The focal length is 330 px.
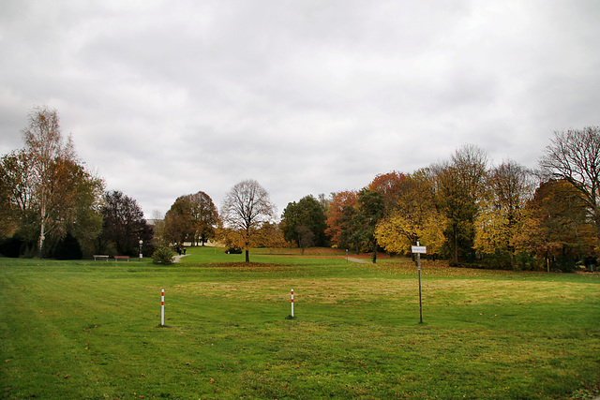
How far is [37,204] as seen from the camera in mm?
40719

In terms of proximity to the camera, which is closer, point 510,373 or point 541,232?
point 510,373

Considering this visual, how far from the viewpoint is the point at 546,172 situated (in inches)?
1339

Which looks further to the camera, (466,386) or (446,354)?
(446,354)

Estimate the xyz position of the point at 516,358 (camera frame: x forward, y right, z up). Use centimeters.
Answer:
(762, 493, -361)

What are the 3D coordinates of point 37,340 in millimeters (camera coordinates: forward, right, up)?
(8391, -6606, -3533)

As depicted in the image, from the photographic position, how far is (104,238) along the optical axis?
52.8m

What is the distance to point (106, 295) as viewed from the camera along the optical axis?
16.7 m

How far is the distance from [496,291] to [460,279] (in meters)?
8.99

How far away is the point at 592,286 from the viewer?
22.7 metres

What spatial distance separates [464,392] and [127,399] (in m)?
5.62

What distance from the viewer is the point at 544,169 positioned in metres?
34.2

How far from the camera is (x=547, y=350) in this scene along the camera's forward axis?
8234 millimetres

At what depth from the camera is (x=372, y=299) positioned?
17250 millimetres

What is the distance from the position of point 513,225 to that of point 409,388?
3887 centimetres

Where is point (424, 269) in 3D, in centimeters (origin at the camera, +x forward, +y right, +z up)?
(3944, 1467, -819)

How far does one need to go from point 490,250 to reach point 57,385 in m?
42.2

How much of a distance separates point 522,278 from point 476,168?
16830 mm

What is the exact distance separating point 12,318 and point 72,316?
5.31 ft

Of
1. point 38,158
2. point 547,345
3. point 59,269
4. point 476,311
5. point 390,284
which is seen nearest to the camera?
point 547,345

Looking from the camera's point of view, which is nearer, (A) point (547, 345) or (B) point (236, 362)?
(B) point (236, 362)

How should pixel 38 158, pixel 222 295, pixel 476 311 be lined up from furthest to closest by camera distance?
pixel 38 158 → pixel 222 295 → pixel 476 311

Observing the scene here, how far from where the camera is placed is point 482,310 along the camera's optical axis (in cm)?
1416
